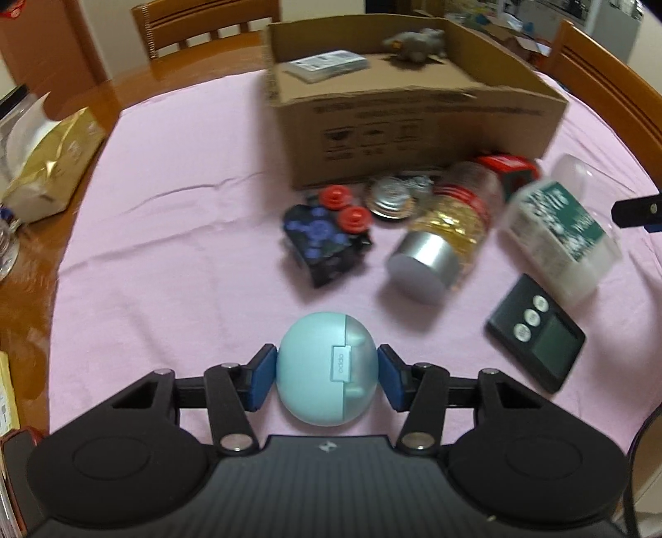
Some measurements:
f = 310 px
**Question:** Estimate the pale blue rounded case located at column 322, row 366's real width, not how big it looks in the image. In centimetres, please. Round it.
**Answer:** 5 cm

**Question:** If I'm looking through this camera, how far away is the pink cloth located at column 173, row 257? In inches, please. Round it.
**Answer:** 8 in

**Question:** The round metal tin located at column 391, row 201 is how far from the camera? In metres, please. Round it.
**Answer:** 0.20 m

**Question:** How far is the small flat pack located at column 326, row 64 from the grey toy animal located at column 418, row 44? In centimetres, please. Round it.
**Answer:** 12 cm

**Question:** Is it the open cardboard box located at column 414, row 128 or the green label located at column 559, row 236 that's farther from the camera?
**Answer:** the open cardboard box

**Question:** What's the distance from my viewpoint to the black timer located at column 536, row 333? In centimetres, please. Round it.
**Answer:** 15 cm

